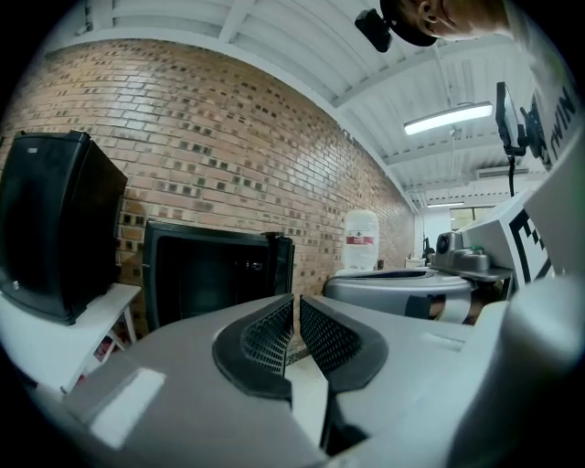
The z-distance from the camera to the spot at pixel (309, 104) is 1057 millimeters.
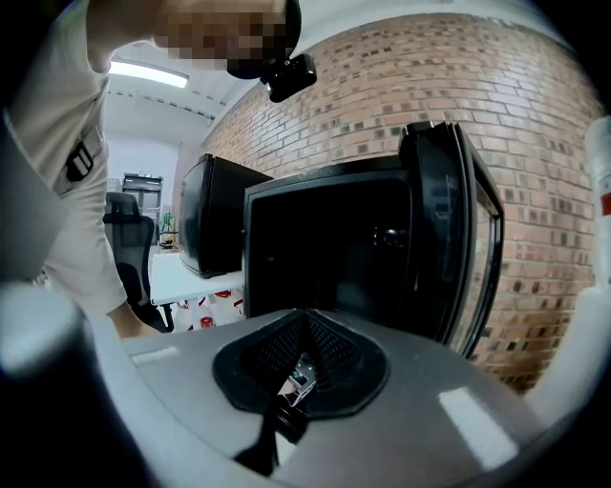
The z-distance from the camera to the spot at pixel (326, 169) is 198 millimeters.
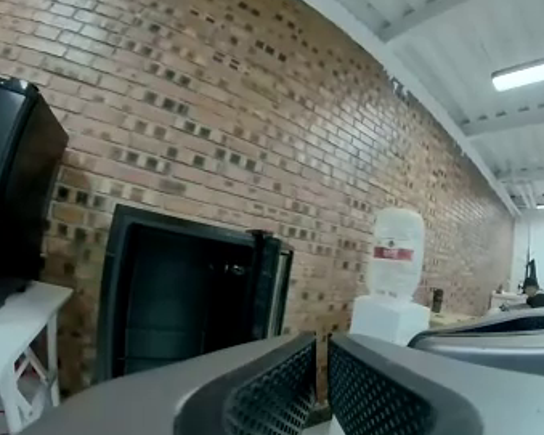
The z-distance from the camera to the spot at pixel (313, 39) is 1192 millimeters.
